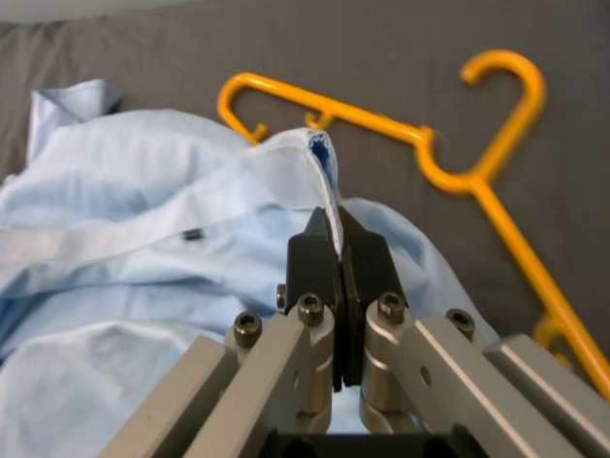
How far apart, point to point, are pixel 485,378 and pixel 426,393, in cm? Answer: Approximately 1.6 cm
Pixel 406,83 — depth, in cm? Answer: Approximately 28.9 cm
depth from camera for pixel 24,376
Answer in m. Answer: Approximately 0.205 m
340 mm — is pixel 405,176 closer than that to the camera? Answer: Yep
